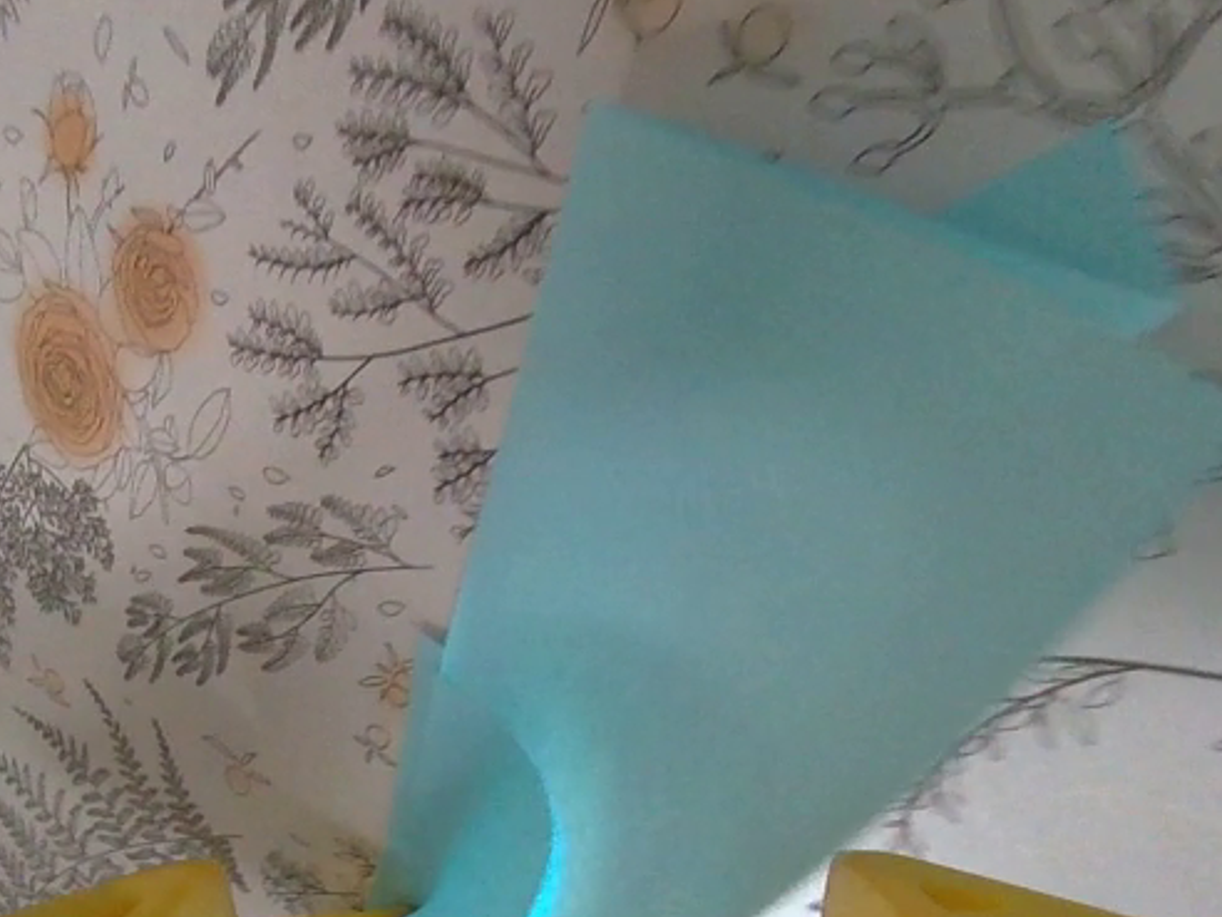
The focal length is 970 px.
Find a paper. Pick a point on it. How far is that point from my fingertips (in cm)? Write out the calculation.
Where the fingertips would meet: pixel (531, 905), depth ≈ 9.3 cm
Paper: pixel (810, 562), depth ≈ 14.0 cm
Forward = object depth - fingertip depth = 14.0 - 9.3 = 4.7 cm
Right of the fingertips ≈ 4.1 cm
Down from the fingertips ≈ -3.2 cm
Distance = sqrt(forward^2 + right^2 + down^2) = sqrt(4.7^2 + 4.1^2 + (-3.2)^2) = 7.0 cm
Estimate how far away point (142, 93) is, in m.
0.190
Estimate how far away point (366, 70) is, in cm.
16.1
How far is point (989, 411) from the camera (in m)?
0.122
